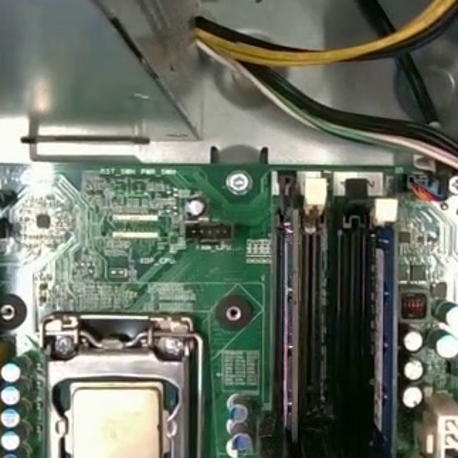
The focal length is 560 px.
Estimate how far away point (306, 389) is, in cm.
18.0
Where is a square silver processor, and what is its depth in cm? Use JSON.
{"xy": [115, 419], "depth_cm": 18.2}
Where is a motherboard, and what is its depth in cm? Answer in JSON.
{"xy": [43, 336], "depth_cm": 18.3}
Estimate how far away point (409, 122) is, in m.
0.19
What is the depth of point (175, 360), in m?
0.18
